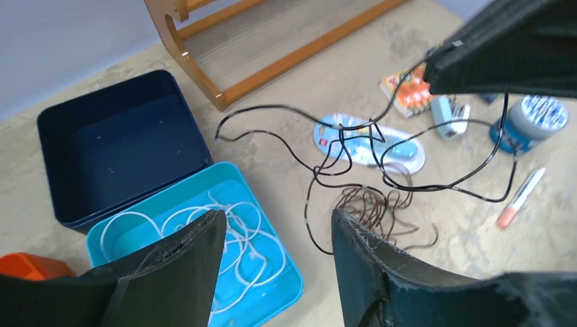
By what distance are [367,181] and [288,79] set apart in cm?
22.0

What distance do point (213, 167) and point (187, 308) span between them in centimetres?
27.7

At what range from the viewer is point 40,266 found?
0.31 meters

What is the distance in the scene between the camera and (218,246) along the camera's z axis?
130 millimetres

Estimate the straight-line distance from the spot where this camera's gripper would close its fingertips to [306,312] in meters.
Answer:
0.24

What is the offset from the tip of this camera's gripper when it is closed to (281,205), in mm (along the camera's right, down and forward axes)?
(-8, 28, 251)

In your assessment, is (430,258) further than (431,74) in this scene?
Yes

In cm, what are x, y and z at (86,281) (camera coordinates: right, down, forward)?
(-3.9, 2.2, 5.5)

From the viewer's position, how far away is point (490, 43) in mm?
103

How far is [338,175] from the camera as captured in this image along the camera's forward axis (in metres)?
0.42

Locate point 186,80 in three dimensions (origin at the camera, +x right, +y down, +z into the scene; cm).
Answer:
(-18.0, -14.4, 49.2)

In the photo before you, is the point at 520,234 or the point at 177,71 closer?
the point at 520,234

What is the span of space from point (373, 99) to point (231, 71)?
0.24m

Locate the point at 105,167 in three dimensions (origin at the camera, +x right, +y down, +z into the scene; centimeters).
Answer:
(-26.8, 0.1, 41.4)

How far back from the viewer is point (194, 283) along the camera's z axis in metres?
0.10

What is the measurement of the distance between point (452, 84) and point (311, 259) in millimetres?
296

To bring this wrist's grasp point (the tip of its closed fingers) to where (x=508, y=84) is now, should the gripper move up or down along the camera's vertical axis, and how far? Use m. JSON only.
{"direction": "up", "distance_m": 0.057}

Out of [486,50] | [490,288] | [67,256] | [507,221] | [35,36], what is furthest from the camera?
[35,36]

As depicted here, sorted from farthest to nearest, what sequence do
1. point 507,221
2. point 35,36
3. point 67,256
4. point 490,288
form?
point 35,36 → point 507,221 → point 67,256 → point 490,288

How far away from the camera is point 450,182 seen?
42.0cm

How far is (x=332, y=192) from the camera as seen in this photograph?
40.9 cm

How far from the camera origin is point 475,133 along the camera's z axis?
1.507 feet

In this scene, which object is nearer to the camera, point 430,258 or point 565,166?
point 430,258

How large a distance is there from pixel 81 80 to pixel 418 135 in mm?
562

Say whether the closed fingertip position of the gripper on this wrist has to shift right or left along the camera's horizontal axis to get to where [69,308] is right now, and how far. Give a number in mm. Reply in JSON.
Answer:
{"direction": "left", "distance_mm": 29}

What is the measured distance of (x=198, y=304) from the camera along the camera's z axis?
0.10 m

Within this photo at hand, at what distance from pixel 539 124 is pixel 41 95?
743 mm
